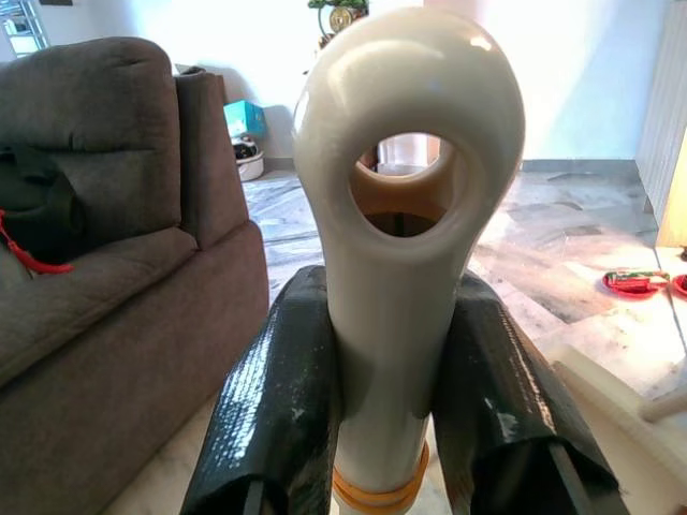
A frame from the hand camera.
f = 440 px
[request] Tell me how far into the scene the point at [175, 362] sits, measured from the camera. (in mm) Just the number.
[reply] 900
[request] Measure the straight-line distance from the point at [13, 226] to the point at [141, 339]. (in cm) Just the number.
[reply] 29.5
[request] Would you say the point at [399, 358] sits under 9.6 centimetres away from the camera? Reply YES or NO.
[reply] YES.
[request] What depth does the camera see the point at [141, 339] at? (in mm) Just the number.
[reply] 825
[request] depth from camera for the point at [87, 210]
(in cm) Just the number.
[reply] 84.3
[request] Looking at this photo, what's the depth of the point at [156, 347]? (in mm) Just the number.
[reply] 851
